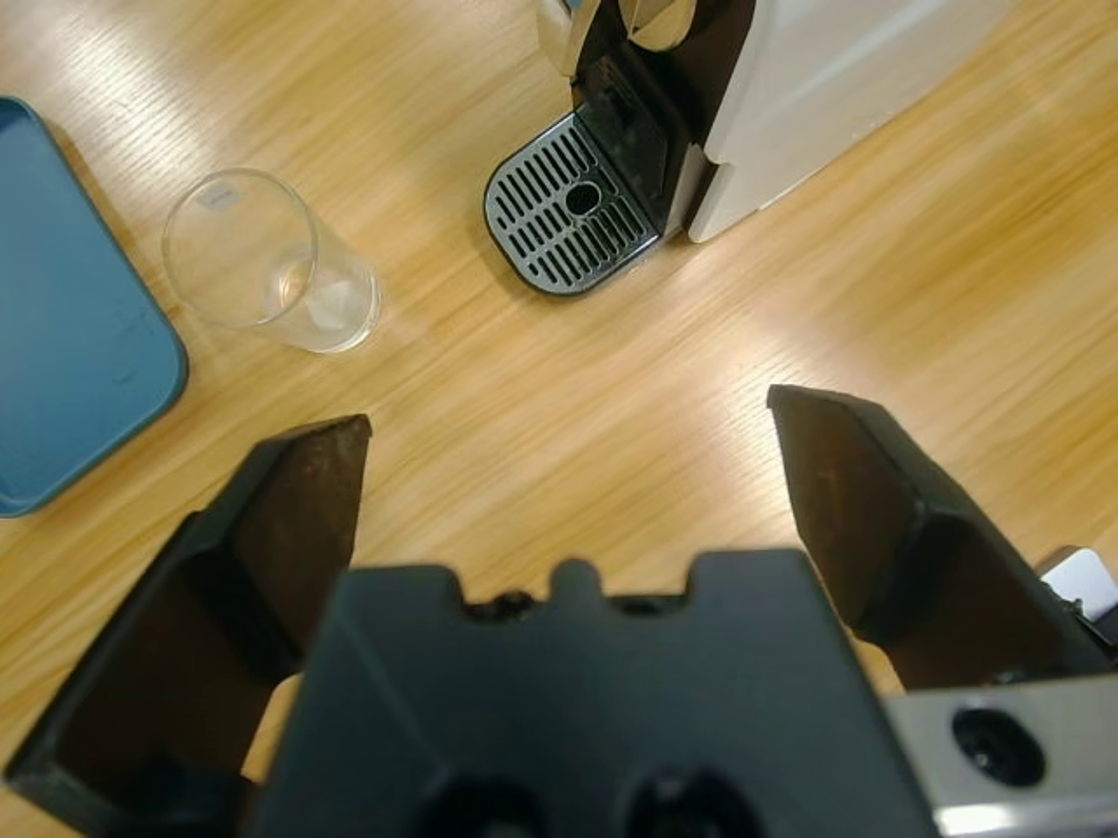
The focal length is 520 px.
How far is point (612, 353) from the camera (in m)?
0.309
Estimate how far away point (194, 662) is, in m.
0.070
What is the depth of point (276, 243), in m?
0.303
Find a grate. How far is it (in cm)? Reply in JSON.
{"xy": [565, 219], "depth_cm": 28.3}
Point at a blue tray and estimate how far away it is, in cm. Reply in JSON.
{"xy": [91, 353], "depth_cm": 31.4}
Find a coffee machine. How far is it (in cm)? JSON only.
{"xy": [711, 103], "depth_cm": 17.1}
